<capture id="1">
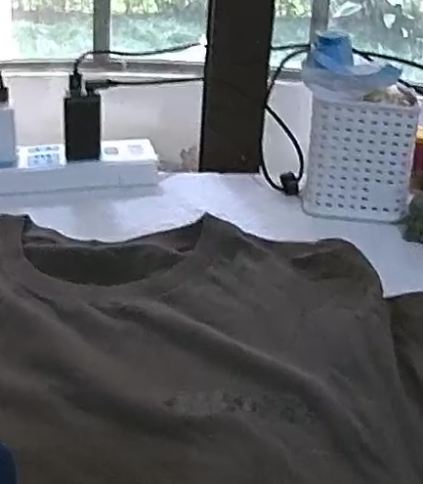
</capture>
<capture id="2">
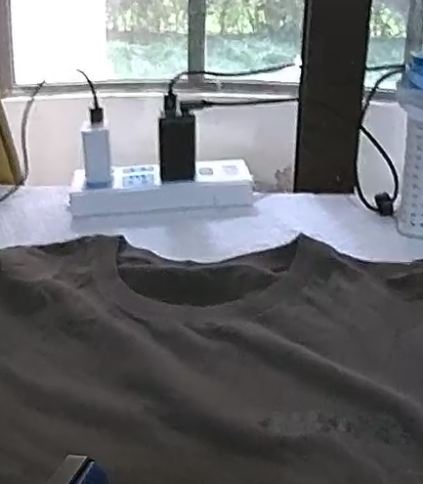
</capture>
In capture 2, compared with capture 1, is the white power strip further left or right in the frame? right
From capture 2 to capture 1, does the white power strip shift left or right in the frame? left
